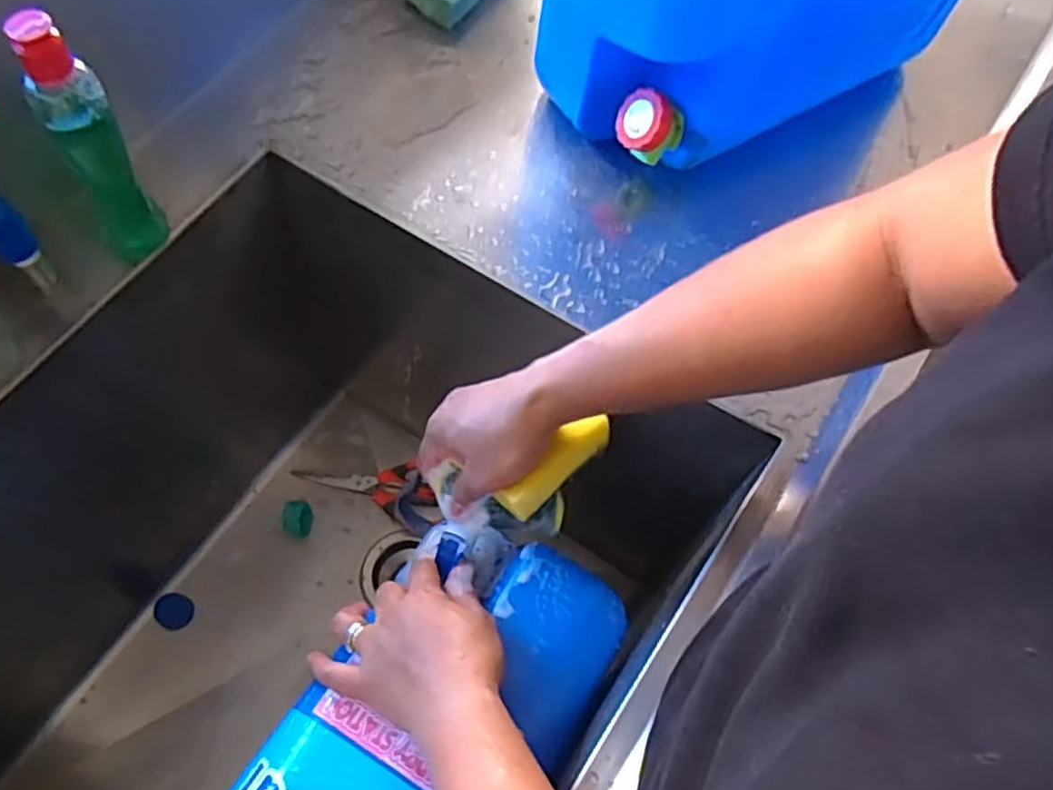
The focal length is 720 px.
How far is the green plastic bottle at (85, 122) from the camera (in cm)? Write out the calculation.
Endpoints: (18, 10), (154, 253)
Physical size ≈ 18.4 cm
Size in pixels = √((154 − 18)² + (253 − 10)²) = 278 px
Distance from the camera = focal length × physical size ÷ size in pixels = 720 × 18.4 ÷ 278 = 47.7 cm
